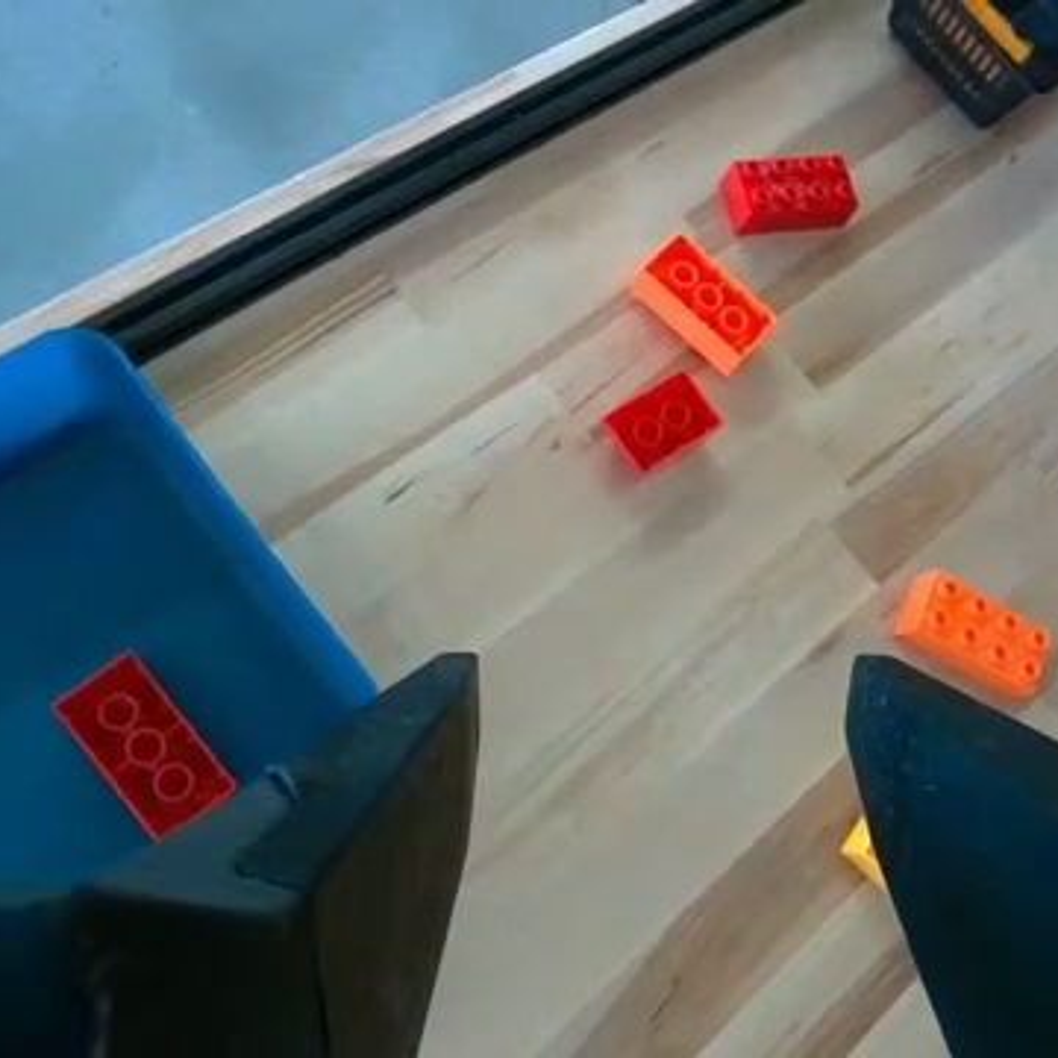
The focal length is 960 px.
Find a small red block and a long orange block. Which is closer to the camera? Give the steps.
Small red block: pixel (154, 759), depth ≈ 33.6 cm
Long orange block: pixel (956, 627), depth ≈ 43.1 cm
Depths: 33.6 < 43.1
Answer: small red block
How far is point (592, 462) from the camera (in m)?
0.43
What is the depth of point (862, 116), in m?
0.53
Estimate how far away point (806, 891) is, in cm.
40.2
